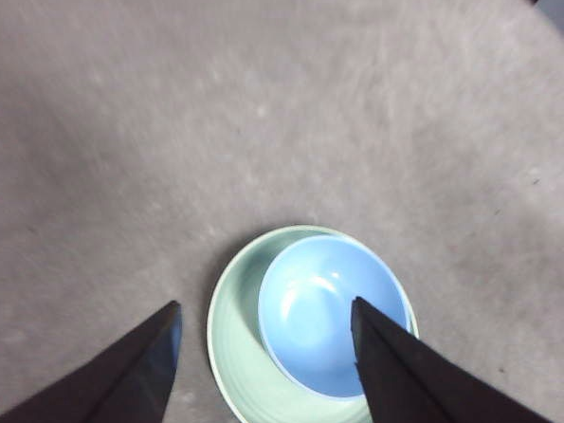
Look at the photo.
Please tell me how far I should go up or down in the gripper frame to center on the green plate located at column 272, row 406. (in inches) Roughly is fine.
down by 9
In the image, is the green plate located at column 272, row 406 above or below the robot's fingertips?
below
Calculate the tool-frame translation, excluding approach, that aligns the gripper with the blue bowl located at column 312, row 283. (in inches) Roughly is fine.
right by 2, then down by 6
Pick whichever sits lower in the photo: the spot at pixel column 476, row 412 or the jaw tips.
the spot at pixel column 476, row 412
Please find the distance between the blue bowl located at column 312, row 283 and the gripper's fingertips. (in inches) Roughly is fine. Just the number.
12
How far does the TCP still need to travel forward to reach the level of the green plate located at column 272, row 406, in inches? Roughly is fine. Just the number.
7
